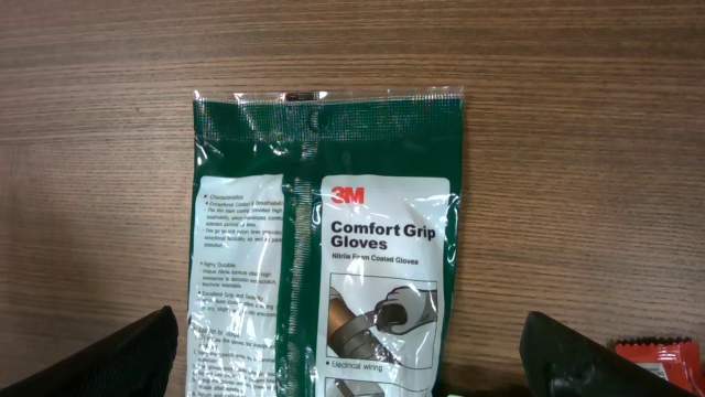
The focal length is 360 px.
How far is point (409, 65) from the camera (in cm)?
18.5
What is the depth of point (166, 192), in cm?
20.3
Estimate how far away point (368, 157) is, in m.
0.175
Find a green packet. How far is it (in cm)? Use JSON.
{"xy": [328, 170], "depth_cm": 17.7}
